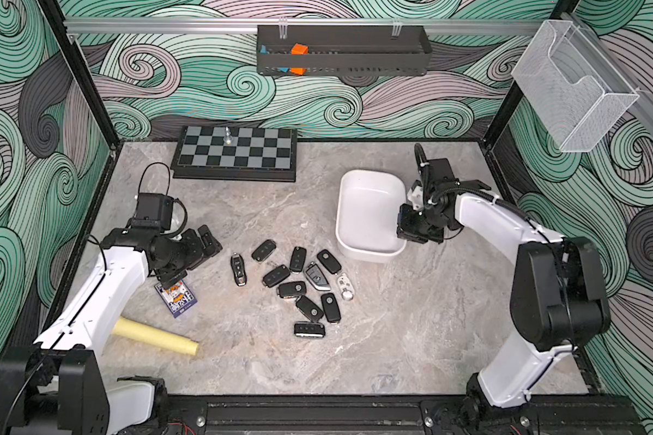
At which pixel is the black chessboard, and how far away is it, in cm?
(253, 153), 115.5 cm
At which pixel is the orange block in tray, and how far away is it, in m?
(297, 48), 0.884 m
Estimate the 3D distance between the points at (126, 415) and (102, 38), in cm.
85.3
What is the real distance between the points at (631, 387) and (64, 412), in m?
0.99
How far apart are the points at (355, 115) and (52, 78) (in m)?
0.82
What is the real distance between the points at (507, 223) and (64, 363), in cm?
58.5
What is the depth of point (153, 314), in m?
0.89
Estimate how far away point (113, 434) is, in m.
0.53
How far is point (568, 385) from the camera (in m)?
0.80
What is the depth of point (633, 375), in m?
0.77
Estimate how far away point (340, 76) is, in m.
1.12
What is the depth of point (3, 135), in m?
0.80
